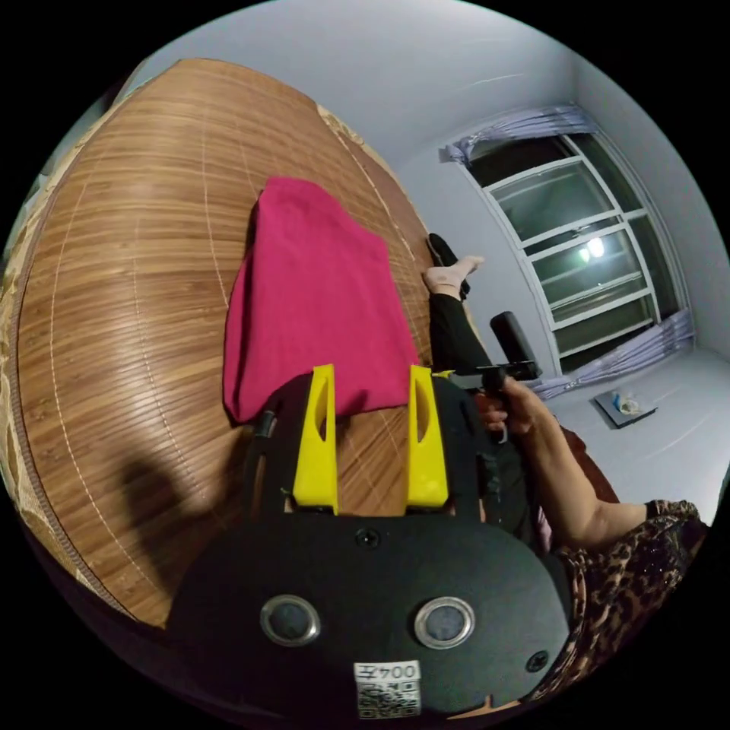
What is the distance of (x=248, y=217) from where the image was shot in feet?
0.62

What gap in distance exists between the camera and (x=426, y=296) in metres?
0.64

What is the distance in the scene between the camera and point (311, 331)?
21.5 cm

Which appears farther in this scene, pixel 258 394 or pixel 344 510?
pixel 344 510

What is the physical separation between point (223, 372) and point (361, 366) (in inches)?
6.20

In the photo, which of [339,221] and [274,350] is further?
[339,221]

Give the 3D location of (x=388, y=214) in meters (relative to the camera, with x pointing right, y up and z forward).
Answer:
(0.077, 0.567, 0.646)

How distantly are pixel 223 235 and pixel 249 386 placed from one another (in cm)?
16.2

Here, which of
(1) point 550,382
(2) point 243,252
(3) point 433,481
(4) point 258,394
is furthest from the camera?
(1) point 550,382

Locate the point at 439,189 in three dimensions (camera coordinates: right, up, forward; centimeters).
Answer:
(80.3, 202.0, 178.0)

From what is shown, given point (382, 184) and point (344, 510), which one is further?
point (382, 184)

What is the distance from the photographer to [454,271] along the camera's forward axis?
682mm

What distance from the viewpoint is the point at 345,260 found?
30.0cm

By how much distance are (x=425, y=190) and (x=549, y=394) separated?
2.58 m

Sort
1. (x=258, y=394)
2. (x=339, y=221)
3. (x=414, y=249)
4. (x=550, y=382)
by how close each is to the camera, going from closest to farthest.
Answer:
1. (x=258, y=394)
2. (x=339, y=221)
3. (x=414, y=249)
4. (x=550, y=382)

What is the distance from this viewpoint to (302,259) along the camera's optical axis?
0.754 ft

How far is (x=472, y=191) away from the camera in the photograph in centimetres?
163.9

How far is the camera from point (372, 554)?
4.2 cm

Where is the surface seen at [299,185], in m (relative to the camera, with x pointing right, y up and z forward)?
(-0.093, 0.258, 0.220)

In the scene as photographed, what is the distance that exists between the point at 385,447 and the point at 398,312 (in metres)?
0.23

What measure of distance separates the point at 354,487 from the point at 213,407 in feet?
0.52

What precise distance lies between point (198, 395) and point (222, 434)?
0.107ft

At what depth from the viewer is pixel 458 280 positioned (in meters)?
0.68
